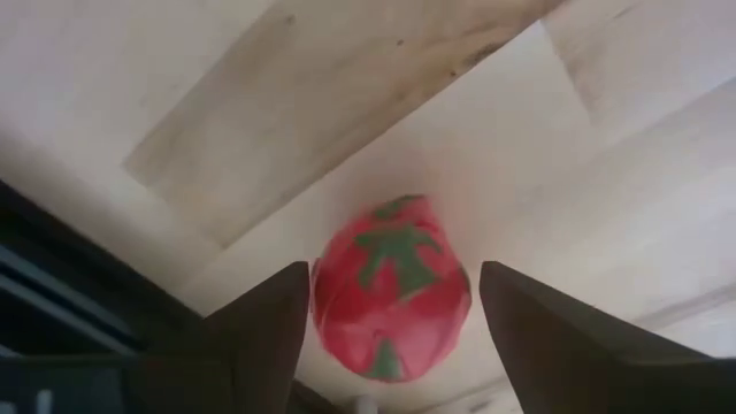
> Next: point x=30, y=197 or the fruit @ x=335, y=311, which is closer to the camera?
The fruit @ x=335, y=311 is nearer the lens.
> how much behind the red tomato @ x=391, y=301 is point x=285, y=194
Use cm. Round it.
Just about 4 cm.
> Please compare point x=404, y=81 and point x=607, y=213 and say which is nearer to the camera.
Point x=404, y=81 is closer to the camera.
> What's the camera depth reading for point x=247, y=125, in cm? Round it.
The depth is 11 cm.
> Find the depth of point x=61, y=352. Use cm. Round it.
Roughly 14 cm.
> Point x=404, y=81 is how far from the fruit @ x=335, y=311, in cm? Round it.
Looks like 6 cm.
